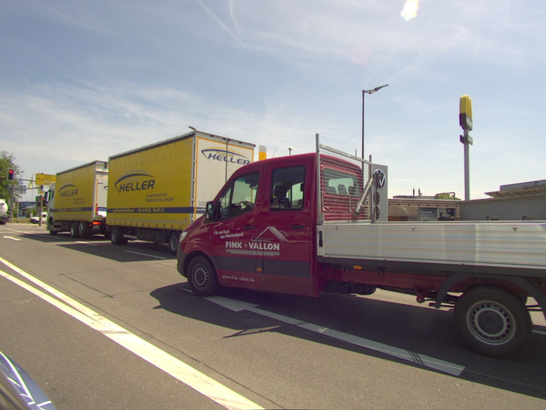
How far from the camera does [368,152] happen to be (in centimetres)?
474

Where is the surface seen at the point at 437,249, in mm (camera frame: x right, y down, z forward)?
(1770, 468, 3589)

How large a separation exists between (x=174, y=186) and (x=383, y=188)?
27.5 feet

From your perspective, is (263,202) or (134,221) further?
(134,221)

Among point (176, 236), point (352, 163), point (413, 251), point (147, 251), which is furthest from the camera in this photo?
point (147, 251)

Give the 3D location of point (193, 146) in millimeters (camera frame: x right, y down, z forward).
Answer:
(-2564, -1839, 11114)

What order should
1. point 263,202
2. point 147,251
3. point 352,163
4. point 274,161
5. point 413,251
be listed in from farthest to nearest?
point 147,251
point 263,202
point 274,161
point 352,163
point 413,251

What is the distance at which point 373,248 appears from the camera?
3.98 meters

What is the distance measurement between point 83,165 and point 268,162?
17258mm

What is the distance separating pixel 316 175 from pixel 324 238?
2213 millimetres

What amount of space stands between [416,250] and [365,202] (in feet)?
3.38

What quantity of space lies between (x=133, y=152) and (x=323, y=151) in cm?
1185

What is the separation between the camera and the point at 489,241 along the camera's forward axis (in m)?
3.28

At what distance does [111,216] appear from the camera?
51.9 ft

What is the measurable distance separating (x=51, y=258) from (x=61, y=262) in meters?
1.57

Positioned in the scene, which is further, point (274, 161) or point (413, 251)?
point (274, 161)

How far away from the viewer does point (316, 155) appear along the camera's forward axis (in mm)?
4680

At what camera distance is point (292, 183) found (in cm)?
481

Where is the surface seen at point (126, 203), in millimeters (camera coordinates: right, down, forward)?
(-6141, -50, 14596)

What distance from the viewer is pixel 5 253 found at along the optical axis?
41.2 ft

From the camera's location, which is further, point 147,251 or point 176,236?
point 147,251

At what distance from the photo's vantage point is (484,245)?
11.0ft

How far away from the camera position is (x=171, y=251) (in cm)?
1323
